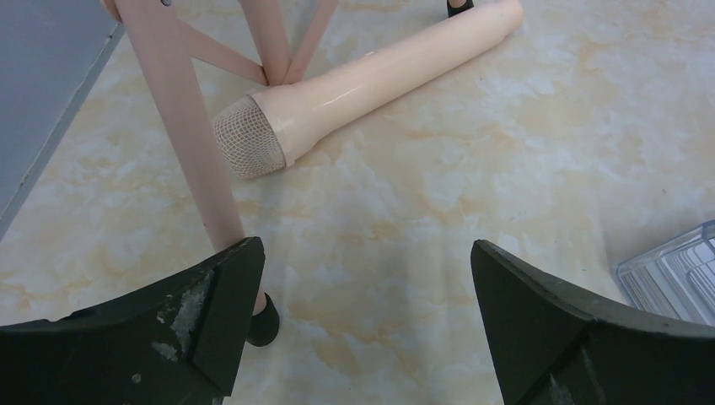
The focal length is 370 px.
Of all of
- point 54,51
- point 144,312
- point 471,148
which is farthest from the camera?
point 54,51

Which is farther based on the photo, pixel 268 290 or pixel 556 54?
pixel 556 54

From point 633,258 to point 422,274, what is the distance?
115 millimetres

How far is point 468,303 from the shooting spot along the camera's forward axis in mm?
196

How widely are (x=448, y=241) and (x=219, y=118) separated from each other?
0.147 metres

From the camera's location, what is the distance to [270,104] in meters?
0.199

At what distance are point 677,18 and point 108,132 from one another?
1.446ft

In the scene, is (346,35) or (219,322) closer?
(219,322)

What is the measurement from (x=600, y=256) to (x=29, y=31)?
1.352 ft

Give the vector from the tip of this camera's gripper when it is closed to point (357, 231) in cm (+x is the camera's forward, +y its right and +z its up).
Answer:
(6.6, -0.3, 0.2)

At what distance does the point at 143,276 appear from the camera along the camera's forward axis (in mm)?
206

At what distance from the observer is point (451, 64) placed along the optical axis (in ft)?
0.828

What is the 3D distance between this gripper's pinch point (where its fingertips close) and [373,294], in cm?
5.9

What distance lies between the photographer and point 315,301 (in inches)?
7.80

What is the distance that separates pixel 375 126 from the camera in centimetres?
24.7

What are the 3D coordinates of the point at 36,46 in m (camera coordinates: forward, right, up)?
(0.264, -0.239, 0.114)

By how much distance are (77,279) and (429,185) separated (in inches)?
8.39

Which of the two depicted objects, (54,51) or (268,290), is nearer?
(268,290)

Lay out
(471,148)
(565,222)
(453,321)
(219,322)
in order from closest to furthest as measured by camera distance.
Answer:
(219,322) < (453,321) < (565,222) < (471,148)

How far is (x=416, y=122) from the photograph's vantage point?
24.8 cm

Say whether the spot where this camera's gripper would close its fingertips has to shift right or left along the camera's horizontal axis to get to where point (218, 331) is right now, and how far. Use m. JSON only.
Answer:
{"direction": "left", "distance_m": 0.043}

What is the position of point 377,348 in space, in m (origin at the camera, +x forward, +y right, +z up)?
(0.187, 0.007, -0.075)

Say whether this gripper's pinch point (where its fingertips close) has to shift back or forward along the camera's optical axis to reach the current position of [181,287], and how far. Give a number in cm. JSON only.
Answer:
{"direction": "back", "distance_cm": 5.7}

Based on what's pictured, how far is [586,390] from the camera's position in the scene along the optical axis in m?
0.070

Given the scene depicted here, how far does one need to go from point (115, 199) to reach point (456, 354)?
0.224 meters

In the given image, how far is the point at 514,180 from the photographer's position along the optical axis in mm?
228

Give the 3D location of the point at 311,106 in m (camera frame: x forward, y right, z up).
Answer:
(0.210, -0.030, 0.055)
